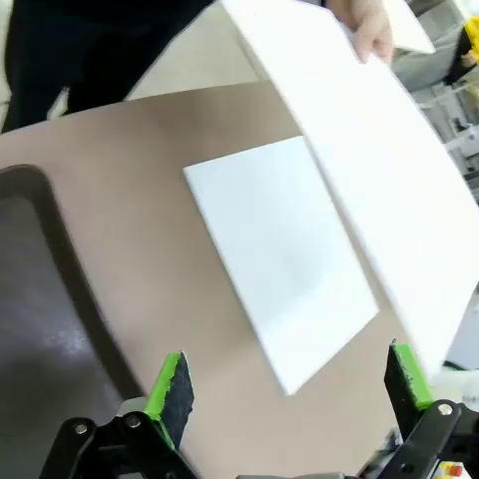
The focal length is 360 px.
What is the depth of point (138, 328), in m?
0.324
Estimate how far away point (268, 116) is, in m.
0.493
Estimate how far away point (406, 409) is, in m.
0.108
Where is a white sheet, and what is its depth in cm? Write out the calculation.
Pixel: (277, 235)
Edges: (242, 152), (331, 356)
Size in the image = √((331 − 242)² + (356 − 152)²) = 223 px
Actual size ≈ 29.9 cm
Depth = focal length × actual size / size in the image = 360 × 29.9 / 223 = 48.3 cm
